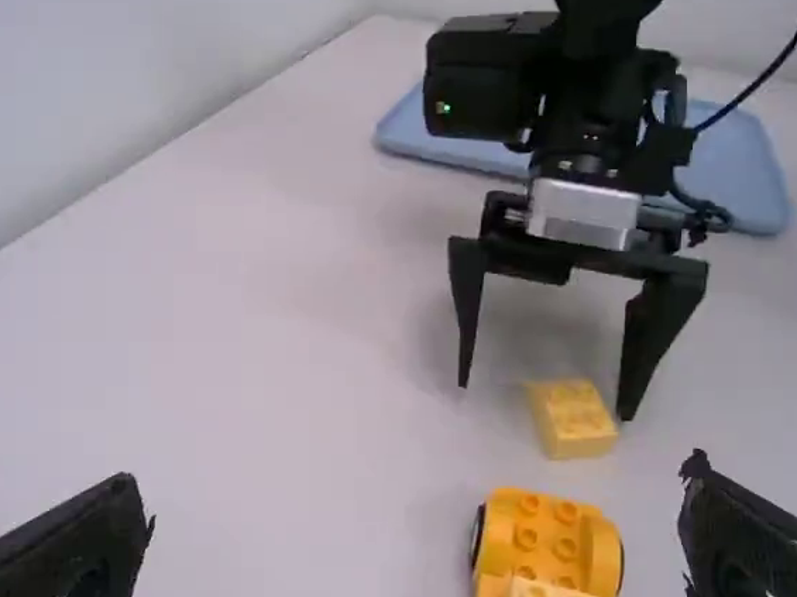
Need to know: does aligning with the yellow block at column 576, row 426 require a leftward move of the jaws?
nope

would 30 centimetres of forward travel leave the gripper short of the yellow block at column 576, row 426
nope

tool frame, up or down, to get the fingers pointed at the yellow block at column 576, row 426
down

